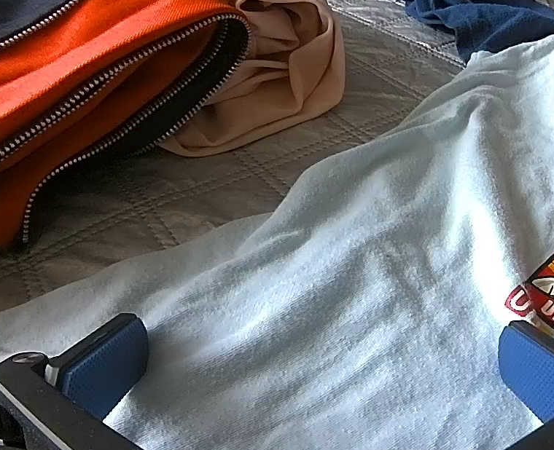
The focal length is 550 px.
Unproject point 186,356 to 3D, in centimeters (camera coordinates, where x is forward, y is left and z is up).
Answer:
(14.8, 2.5, -3.7)

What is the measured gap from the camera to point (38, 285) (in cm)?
17.4

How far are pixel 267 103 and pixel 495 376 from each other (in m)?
0.157

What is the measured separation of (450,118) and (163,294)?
0.142 m

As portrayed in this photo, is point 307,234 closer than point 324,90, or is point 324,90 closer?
point 307,234

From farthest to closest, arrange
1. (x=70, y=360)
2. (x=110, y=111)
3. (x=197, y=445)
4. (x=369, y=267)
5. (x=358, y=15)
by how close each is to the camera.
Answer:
(x=358, y=15)
(x=110, y=111)
(x=369, y=267)
(x=197, y=445)
(x=70, y=360)

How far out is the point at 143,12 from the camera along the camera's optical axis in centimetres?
19.2

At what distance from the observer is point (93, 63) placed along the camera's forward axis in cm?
17.1

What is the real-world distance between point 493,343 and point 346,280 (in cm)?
4.8

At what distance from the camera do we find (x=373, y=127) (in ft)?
0.799

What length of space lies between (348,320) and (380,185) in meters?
0.062

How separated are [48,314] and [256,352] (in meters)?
0.068

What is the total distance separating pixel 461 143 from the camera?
21.5 centimetres

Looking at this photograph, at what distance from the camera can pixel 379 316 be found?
6.08 inches

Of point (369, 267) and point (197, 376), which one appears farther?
point (369, 267)

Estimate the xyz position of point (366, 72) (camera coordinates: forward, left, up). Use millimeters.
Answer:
(286, -48, 83)

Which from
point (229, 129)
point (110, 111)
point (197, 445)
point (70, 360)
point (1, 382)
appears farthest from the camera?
point (229, 129)

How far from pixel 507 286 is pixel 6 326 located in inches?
6.22

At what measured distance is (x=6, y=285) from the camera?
6.84 inches

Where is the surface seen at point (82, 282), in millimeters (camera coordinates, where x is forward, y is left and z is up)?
(171, 64, -19)

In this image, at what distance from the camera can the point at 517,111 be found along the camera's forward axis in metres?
0.238

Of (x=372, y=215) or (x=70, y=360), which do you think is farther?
(x=372, y=215)

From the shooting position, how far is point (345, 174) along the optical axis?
19.6cm
